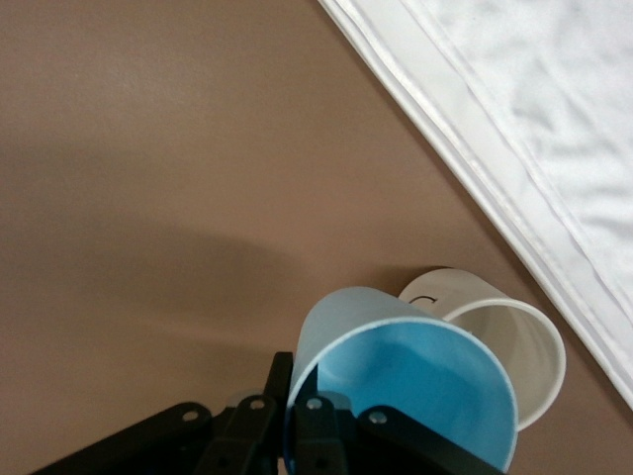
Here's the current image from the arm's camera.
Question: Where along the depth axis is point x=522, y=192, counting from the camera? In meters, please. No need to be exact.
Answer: The depth is 0.29 meters.

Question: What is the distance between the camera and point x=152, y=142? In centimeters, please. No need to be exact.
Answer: I'd say 28 centimeters.

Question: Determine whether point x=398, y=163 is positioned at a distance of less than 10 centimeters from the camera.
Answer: no

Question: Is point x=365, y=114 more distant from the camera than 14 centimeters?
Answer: yes

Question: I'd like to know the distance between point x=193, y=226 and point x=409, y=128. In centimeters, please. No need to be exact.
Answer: Estimated: 18 centimeters.

